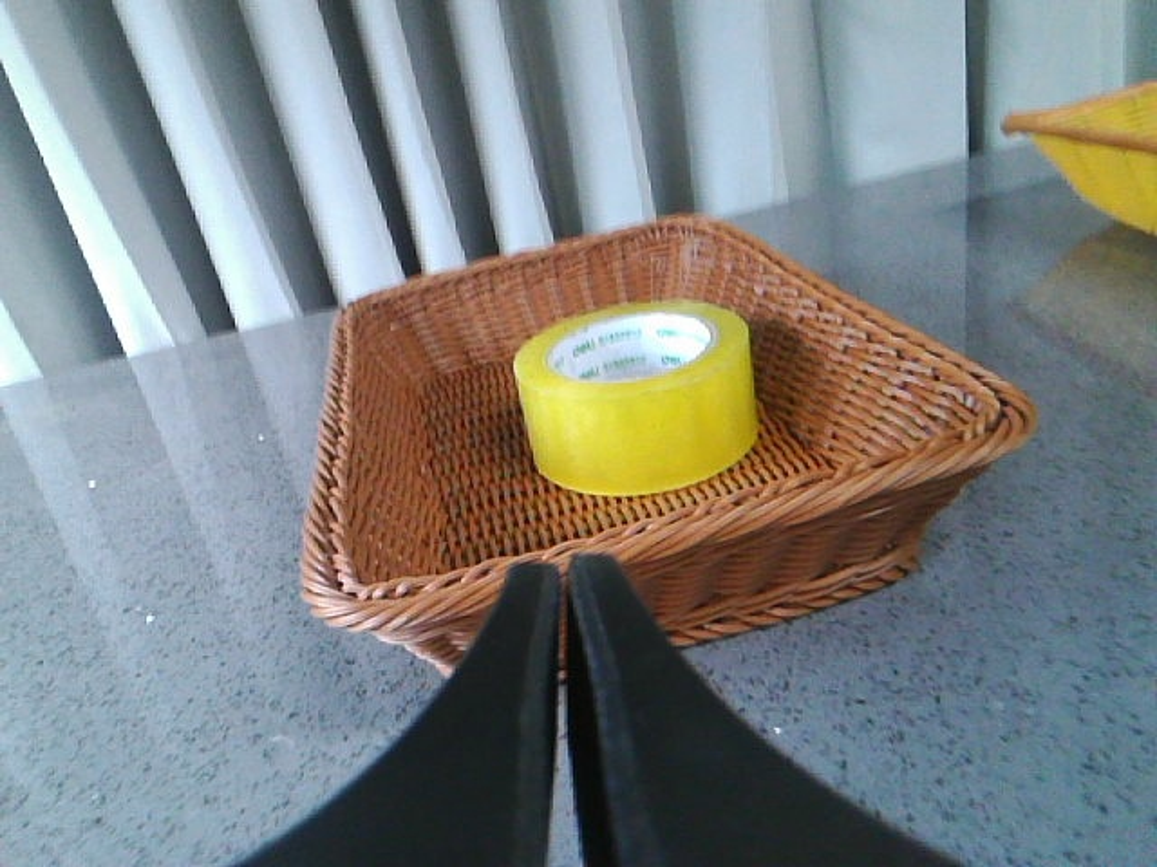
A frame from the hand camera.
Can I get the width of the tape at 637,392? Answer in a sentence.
A gripper closing on the tape at 637,392 needs an opening of about 0.103 metres.
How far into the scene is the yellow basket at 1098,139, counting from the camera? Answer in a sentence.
The range from the camera to the yellow basket at 1098,139 is 0.526 metres.
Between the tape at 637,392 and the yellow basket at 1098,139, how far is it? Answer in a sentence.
A string stretched from the yellow basket at 1098,139 to the tape at 637,392 would measure 0.358 metres.
